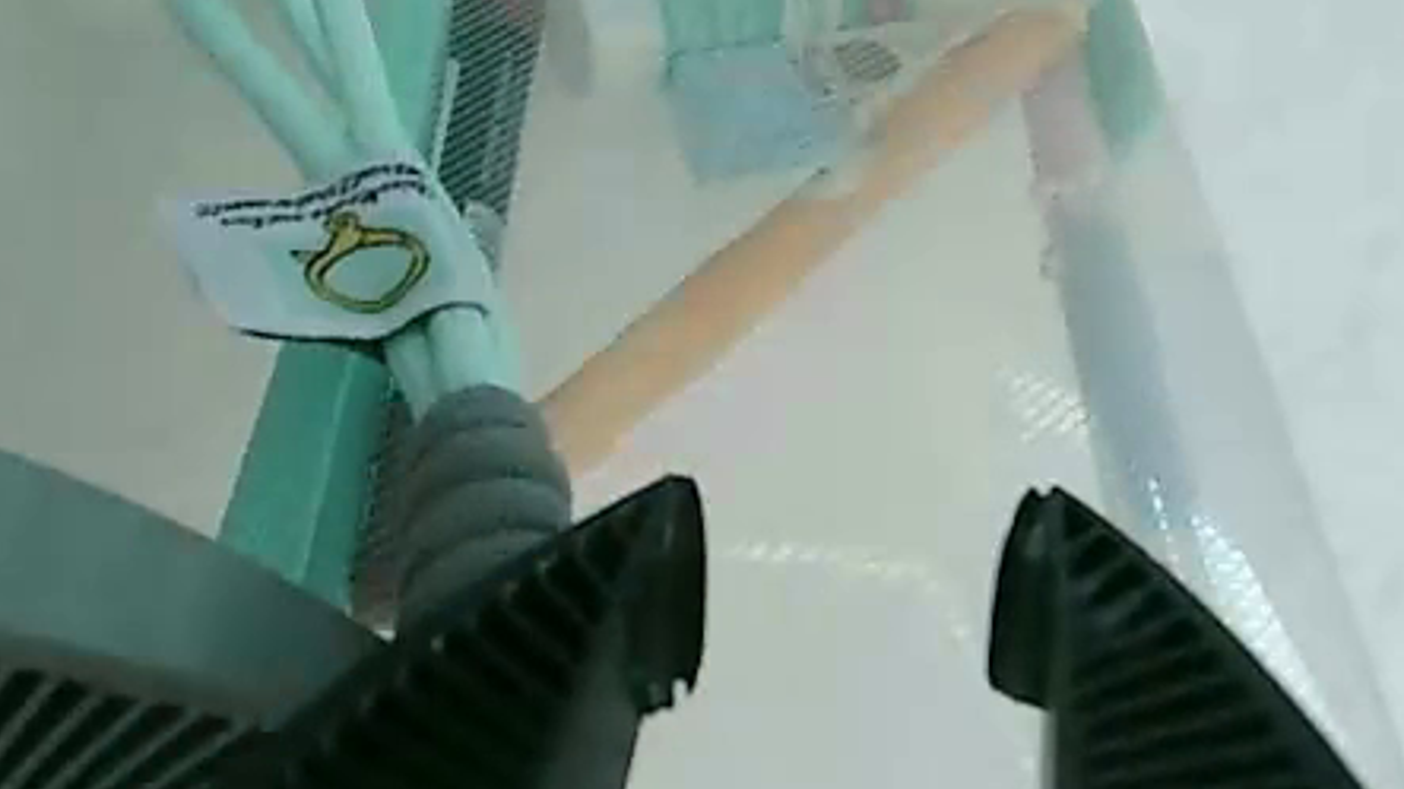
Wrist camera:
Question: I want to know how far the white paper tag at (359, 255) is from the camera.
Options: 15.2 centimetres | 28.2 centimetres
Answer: 15.2 centimetres

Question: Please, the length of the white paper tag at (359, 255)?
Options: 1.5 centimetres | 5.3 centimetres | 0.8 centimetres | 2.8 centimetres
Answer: 2.8 centimetres

